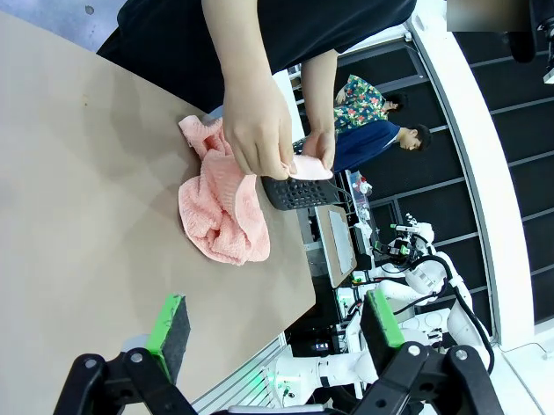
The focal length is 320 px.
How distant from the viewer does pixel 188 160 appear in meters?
0.641

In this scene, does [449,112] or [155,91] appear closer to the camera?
[155,91]

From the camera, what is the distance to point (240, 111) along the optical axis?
1.406 feet

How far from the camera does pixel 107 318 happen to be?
0.361 metres

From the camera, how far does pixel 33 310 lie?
0.265 m

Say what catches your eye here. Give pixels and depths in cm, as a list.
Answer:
- towel [227,202]: 63.4 cm

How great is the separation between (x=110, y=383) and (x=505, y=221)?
493.6cm

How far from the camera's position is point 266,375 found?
0.958m

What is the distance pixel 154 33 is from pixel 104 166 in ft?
1.092

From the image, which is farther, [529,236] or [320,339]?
[529,236]

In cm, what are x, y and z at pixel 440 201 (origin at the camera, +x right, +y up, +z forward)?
(244.2, 9.1, 436.0)

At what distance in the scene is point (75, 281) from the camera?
1.086 feet

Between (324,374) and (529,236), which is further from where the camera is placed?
(529,236)

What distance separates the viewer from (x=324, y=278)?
2.007 meters

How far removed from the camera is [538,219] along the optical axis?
3541mm

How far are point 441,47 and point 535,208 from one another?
2868 mm

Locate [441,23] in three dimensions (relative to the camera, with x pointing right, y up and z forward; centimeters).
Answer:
(267.4, 302.0, 412.0)

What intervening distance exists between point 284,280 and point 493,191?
4231mm
